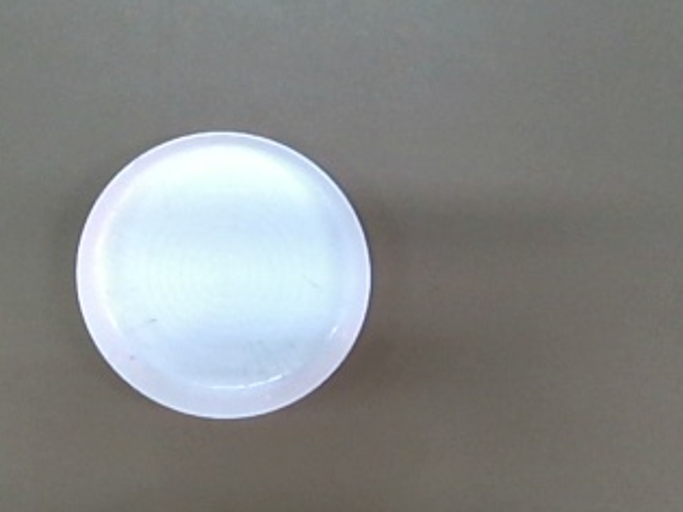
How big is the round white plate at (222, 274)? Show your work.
Physical span ~ 18.5 cm
Edges: (76, 275), (369, 275)
Span in the image = 369 - 76 = 293 px
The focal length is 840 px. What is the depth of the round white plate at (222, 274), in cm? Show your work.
Distance = focal length * physical span / span in the image = 840 * 18.5 / 293 = 53.0 cm
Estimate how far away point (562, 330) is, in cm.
55.5
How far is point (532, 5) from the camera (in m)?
0.52
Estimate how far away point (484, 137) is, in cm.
53.4
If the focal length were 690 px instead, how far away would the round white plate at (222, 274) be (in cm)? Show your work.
Distance = focal length * physical span / span in the image = 690 * 18.5 / 293 = 43.6 cm
